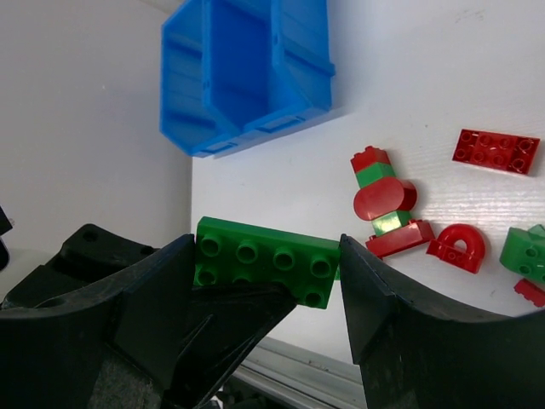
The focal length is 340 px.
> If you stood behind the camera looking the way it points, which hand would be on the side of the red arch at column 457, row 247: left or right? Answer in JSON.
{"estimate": "right"}
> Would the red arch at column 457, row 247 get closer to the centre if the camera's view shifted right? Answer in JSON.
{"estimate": "yes"}
